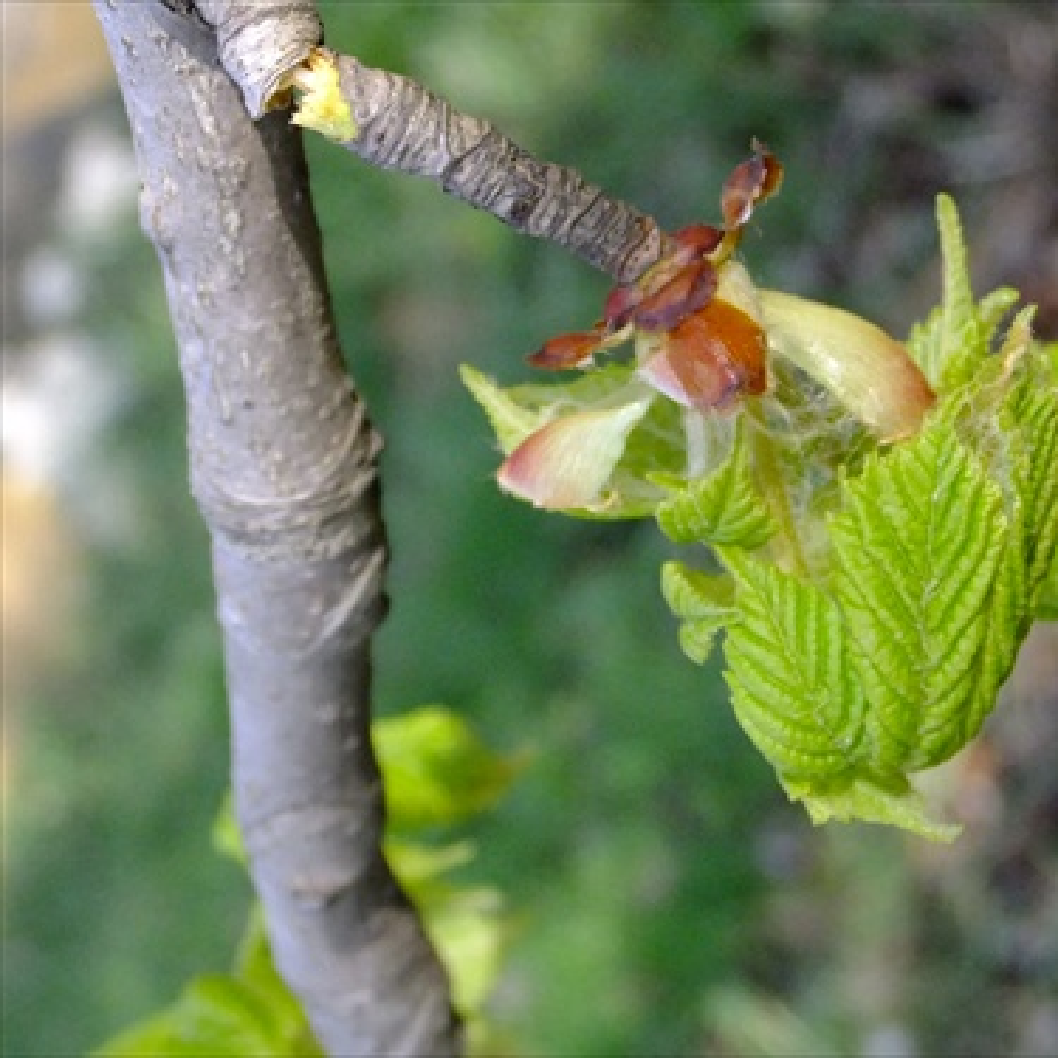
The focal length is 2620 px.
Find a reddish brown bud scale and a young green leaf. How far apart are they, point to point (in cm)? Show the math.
Reddish brown bud scale: at (712, 359), depth ≈ 25.9 cm
Young green leaf: at (921, 593), depth ≈ 26.9 cm
Difference in the image plane ≈ 3.2 cm
Depth difference = 26.9 - 25.9 = 1.0 cm
Total distance = sqrt(difference in the image plane^2 + depth difference^2) = sqrt(3.2^2 + 1.0^2) = 3.4 cm
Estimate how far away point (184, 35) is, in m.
0.255
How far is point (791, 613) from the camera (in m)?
0.270
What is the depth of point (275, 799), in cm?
31.4
